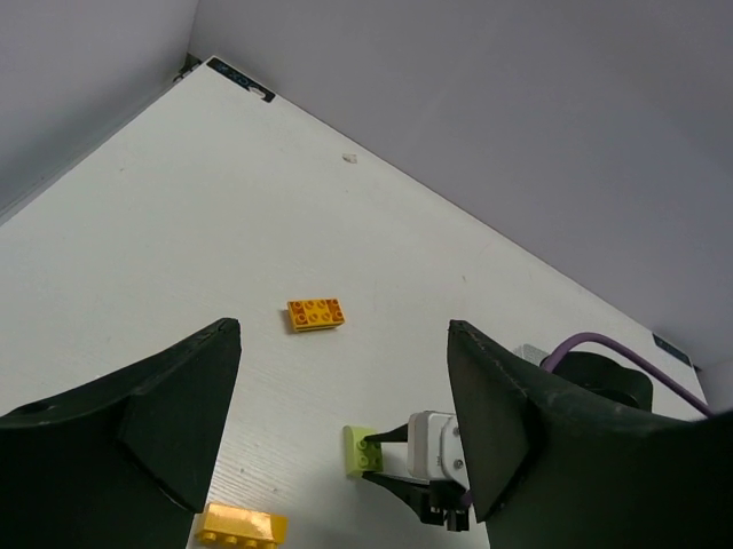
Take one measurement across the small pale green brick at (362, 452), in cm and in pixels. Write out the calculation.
True size ≈ 4.2 cm
Endpoints: (361, 428), (364, 471)
Apparent size = √((364 − 361)² + (471 − 428)²) = 43 px
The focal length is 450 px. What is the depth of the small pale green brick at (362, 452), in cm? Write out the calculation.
Distance = focal length × true size ÷ apparent size = 450 × 4.2 ÷ 43 = 44.0 cm
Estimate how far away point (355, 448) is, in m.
0.442
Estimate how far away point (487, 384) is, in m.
0.102
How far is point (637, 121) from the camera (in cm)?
64.3
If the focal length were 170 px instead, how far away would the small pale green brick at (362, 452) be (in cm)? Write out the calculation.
Distance = focal length × true size ÷ apparent size = 170 × 4.2 ÷ 43 = 16.6 cm
